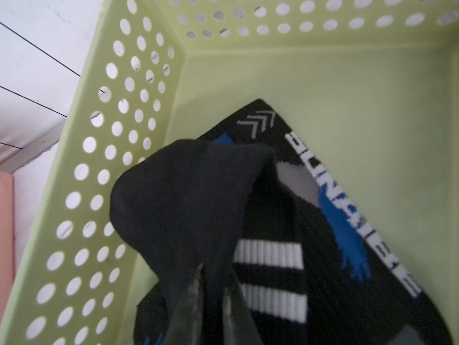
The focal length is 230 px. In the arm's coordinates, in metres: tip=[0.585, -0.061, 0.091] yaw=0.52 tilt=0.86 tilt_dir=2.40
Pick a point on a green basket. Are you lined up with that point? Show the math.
Green basket: pixel (355, 85)
Spot straight below the gripper: (246, 264)
Error right in the picture ≈ 0.080 m
Error up in the picture ≈ 0.106 m
Picture right, in the arm's axes = (cos(yaw), sin(yaw)) = (cos(0.52), sin(0.52)) = (0.868, 0.497)
Picture up, in the arm's axes = (-sin(yaw), cos(yaw)) = (-0.497, 0.868)
Move = error right × picture right + error up × picture up = 0.080 × (0.868, 0.497) + 0.106 × (-0.497, 0.868) = (0.017, 0.132) m
New position = tip + move = (0.585, -0.061) + (0.017, 0.132) = (0.602, 0.071) m
Distance to move = √(0.017² + 0.132²) = 0.133 m
Lined up (within 0.02 m)? 0.133 ≥ 0.02, so no
